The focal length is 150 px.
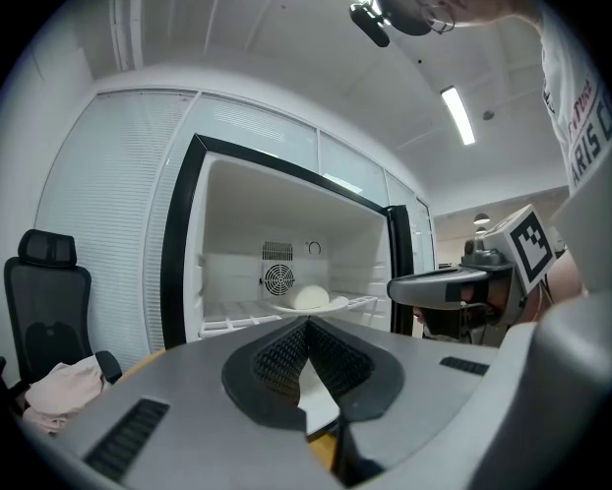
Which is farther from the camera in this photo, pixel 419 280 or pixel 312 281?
pixel 312 281

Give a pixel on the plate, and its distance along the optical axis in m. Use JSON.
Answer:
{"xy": [334, 303], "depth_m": 0.250}

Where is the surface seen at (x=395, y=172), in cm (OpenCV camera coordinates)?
(134.8, -110.0, 192.1)

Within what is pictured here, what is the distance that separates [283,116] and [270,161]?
1.353m

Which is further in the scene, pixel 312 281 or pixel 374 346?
pixel 312 281

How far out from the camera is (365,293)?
0.342 m

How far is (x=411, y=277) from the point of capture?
13.5 cm

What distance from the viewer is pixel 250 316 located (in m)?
0.194

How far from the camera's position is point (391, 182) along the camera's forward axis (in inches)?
71.04

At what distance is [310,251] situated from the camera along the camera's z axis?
43.0 cm

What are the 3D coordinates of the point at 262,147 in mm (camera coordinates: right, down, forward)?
(-308, -688, 911)

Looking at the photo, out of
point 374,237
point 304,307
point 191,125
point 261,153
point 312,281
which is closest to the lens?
point 261,153

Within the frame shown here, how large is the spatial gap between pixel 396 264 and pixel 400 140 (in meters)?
2.770

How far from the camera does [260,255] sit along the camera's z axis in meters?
0.344

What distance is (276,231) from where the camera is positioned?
1.233ft

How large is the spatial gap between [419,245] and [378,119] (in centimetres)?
212.6

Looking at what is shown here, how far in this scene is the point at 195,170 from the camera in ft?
0.377
